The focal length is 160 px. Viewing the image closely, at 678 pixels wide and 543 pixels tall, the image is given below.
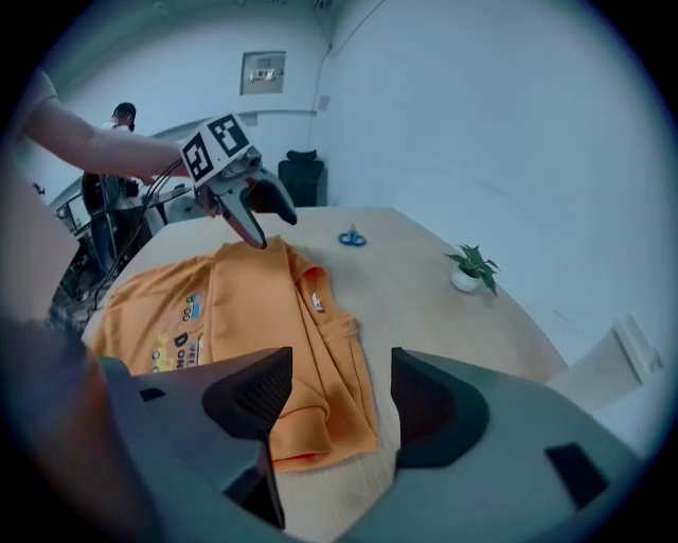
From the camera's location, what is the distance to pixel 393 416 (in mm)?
132

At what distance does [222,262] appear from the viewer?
277mm

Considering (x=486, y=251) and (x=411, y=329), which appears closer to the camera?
(x=411, y=329)

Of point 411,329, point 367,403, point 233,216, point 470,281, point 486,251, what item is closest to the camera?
point 367,403

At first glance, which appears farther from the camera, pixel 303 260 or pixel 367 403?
pixel 303 260

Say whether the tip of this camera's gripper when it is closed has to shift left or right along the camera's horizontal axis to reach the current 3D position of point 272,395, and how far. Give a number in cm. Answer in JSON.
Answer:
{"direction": "left", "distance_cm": 2.8}

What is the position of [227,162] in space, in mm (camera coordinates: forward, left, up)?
(149, 137, 132)

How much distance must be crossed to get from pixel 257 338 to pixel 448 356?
258 mm

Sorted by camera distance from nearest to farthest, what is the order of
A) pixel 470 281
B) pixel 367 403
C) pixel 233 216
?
pixel 367 403 → pixel 233 216 → pixel 470 281

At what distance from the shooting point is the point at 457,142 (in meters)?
0.35

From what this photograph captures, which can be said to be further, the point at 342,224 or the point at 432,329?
the point at 342,224

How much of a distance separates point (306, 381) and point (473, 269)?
34.3 centimetres

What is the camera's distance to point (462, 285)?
283 mm

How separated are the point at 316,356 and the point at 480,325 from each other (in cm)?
28.9

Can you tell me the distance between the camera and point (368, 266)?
1.098ft

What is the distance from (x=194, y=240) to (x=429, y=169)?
2.615 ft

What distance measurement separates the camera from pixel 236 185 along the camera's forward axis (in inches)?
7.43

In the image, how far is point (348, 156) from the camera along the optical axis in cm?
107.3

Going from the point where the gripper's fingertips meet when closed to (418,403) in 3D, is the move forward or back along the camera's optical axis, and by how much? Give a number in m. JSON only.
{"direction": "back", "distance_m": 0.050}

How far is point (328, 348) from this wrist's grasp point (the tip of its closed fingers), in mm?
74

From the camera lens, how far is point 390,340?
0.673 ft

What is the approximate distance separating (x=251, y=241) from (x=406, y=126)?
2.504 feet

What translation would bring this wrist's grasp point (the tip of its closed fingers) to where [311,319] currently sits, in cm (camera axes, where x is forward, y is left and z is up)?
(9.5, 3.0, -1.0)

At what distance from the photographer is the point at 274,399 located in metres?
0.07

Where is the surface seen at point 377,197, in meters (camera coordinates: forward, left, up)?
(0.832, -0.207, 0.408)

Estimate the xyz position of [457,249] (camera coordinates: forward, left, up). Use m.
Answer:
(0.449, -0.376, 0.070)

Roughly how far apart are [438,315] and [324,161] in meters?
1.85
